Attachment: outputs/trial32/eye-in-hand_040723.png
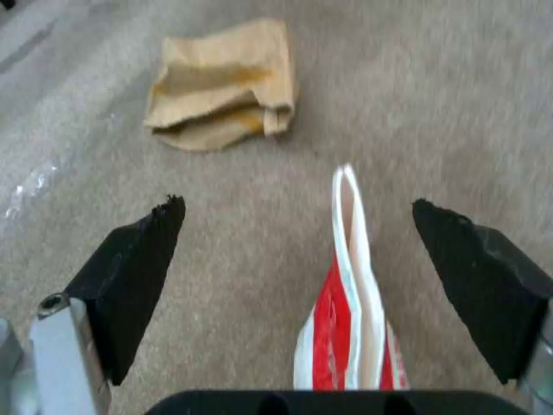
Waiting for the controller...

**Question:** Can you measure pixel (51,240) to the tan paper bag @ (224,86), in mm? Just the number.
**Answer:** 245

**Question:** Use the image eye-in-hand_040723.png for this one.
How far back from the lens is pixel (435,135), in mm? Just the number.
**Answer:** 251

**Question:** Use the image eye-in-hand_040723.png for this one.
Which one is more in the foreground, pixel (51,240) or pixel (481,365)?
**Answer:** pixel (481,365)

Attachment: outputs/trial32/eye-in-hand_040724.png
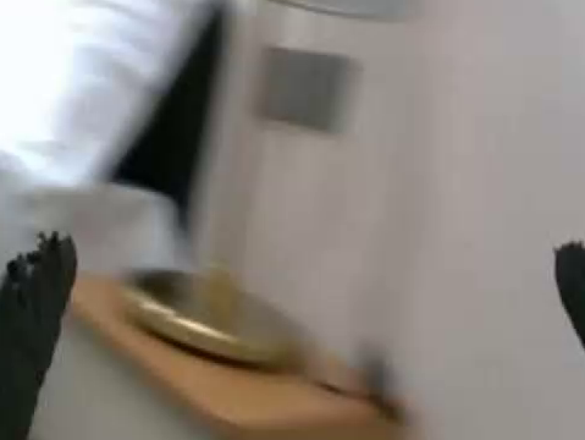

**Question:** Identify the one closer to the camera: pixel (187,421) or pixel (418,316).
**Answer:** pixel (187,421)

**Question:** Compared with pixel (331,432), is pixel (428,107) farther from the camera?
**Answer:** Yes

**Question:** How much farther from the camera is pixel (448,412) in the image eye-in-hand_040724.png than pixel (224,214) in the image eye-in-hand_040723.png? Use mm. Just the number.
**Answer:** 465

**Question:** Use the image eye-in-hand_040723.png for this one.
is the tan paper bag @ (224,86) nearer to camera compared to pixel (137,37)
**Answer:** Yes

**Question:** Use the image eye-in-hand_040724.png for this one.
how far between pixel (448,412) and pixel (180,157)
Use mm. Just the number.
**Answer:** 582

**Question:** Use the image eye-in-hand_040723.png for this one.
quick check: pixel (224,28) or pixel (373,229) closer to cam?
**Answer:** pixel (373,229)

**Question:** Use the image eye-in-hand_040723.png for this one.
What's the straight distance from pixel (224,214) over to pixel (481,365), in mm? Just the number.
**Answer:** 220

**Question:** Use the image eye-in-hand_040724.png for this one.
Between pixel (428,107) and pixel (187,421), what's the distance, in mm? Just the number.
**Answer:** 454

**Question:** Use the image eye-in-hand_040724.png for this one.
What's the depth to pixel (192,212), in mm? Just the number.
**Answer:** 1072

